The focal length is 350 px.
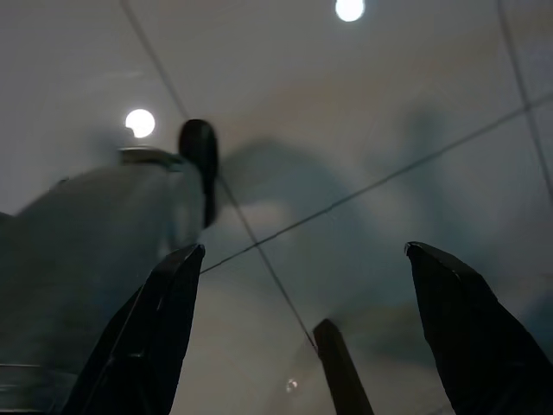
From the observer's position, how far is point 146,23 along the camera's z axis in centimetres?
57.4

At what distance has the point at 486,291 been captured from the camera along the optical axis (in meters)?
0.08

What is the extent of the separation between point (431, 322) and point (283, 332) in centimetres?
62.7

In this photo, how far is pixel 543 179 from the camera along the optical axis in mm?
709

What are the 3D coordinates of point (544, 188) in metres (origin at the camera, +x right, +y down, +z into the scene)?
(0.554, -0.030, 0.719)

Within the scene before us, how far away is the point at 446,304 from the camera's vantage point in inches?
3.51

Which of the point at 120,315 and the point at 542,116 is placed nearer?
the point at 120,315

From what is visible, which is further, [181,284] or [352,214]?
[352,214]

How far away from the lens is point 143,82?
0.59 meters

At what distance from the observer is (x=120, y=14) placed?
569 mm

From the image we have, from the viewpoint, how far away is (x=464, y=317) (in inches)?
3.16

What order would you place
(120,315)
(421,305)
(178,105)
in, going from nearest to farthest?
(120,315) < (421,305) < (178,105)

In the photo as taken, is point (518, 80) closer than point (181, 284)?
No

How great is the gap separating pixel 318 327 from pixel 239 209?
0.28 meters

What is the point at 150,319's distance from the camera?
0.246 feet

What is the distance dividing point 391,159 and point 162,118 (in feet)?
1.37

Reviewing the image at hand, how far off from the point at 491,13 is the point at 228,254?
65.0 centimetres

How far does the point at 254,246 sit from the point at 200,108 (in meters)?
0.27

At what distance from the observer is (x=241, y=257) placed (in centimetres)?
66.0

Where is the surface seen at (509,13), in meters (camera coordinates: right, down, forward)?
(0.421, -0.343, 0.631)

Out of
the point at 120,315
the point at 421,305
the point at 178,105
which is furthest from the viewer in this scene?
the point at 178,105

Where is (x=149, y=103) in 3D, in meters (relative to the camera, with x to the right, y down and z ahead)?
(-0.215, -0.170, 0.593)

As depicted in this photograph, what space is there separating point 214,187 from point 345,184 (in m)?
0.24
